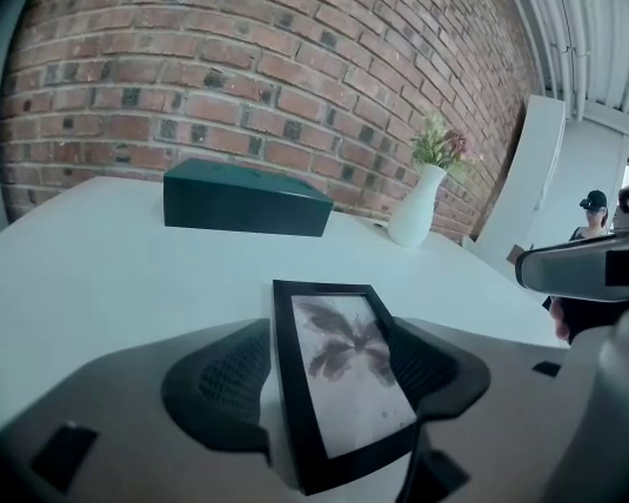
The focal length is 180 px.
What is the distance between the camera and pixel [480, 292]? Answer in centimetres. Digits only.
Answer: 31.4
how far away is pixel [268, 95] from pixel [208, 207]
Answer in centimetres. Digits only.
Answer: 28.1
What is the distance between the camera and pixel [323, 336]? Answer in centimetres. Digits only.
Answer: 13.0
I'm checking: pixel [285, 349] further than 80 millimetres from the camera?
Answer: Yes
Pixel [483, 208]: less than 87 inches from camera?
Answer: Yes
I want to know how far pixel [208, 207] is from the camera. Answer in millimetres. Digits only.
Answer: 217
